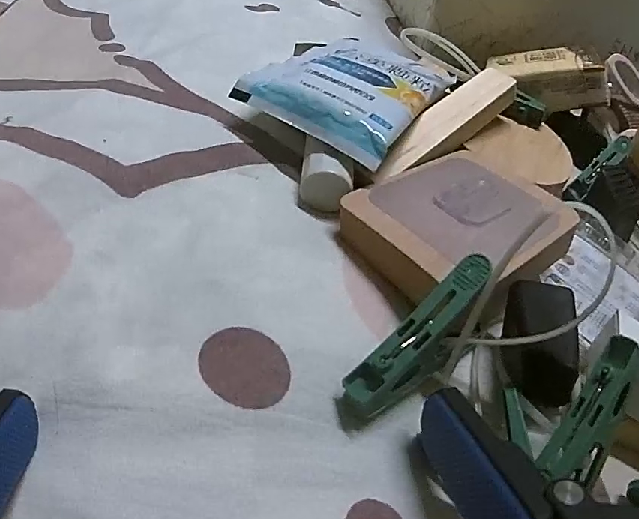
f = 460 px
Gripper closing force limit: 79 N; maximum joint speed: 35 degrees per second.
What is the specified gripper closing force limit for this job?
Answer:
The gripper closing force limit is 79 N.
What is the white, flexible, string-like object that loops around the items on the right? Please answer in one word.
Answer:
Cable
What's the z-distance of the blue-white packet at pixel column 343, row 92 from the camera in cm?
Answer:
approx. 17.4 centimetres
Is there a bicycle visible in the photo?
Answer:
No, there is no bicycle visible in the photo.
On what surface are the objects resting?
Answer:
A white patterned fabric surface
